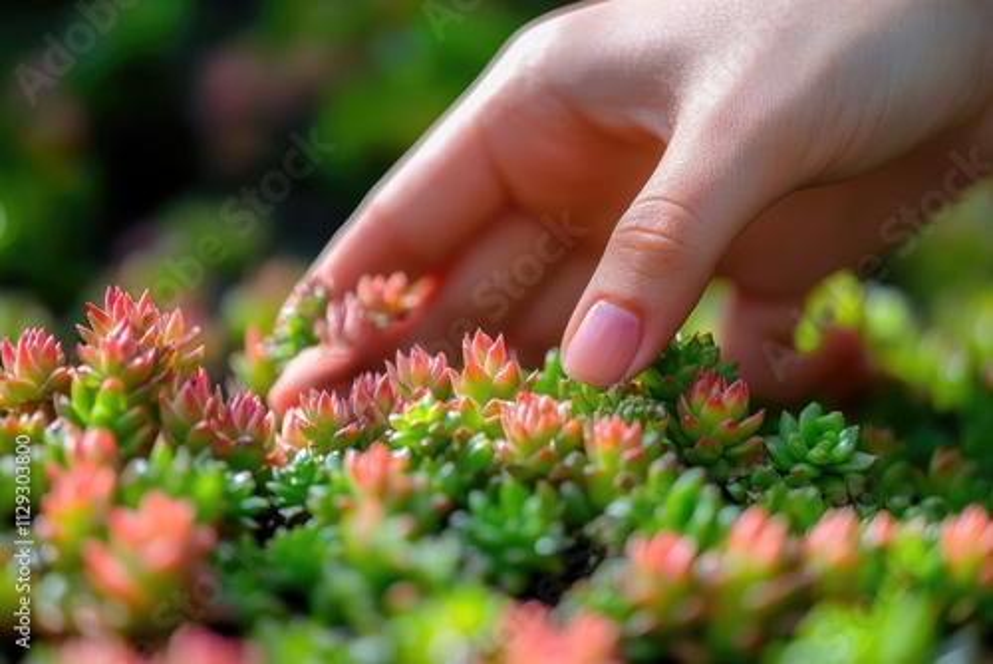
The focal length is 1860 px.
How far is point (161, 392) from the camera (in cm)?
33.4
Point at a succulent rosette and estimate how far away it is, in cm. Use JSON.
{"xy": [821, 454], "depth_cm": 34.5}
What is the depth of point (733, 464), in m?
0.348
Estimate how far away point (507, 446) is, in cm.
33.0
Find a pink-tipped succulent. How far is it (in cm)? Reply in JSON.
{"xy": [147, 557], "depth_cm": 27.8}
